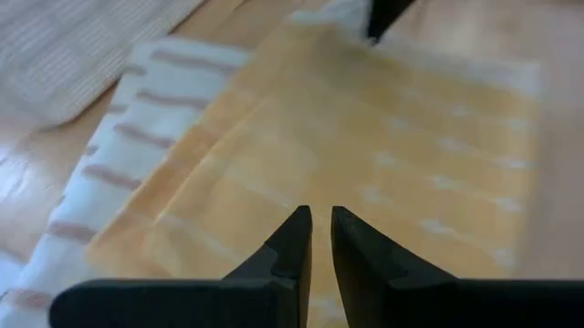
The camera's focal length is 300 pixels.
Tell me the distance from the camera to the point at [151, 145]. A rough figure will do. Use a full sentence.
The scene depth at the point at [151, 145] is 0.19 m.
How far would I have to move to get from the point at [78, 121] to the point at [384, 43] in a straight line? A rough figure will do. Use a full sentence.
The distance from the point at [78, 121] to the point at [384, 43] is 0.24 m.
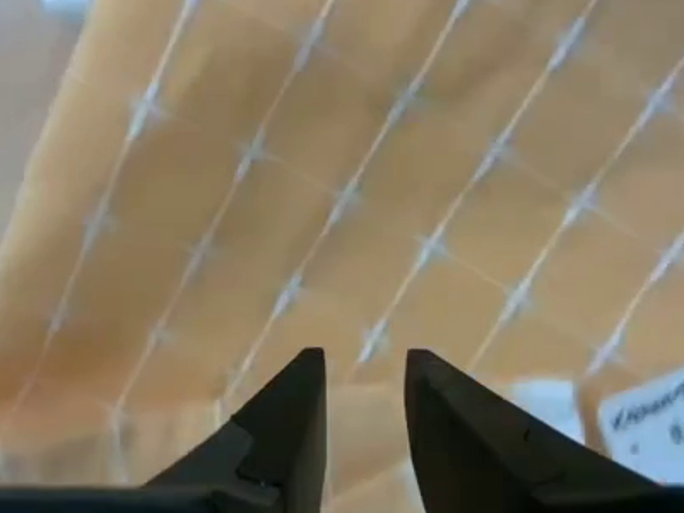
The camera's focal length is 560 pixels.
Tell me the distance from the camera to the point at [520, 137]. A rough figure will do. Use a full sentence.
The scene depth at the point at [520, 137] is 0.17 m.
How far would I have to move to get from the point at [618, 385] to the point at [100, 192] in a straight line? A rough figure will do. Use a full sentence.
The distance from the point at [618, 385] to the point at [100, 192] is 0.18 m.
